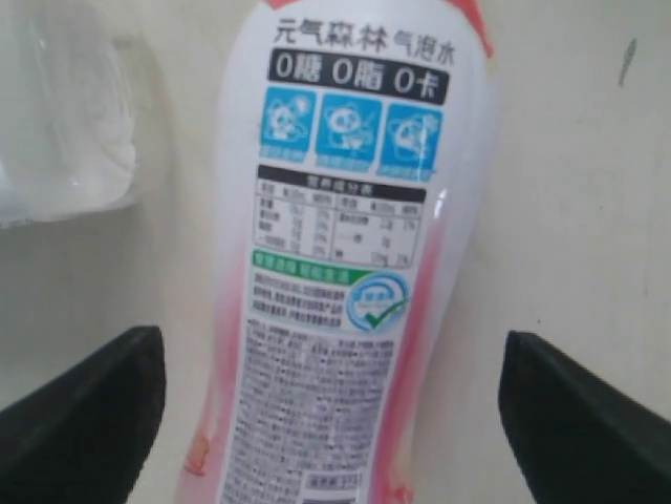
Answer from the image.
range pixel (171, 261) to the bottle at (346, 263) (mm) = 95
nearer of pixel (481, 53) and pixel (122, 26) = pixel (481, 53)
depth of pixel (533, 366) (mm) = 103
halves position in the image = no halves visible
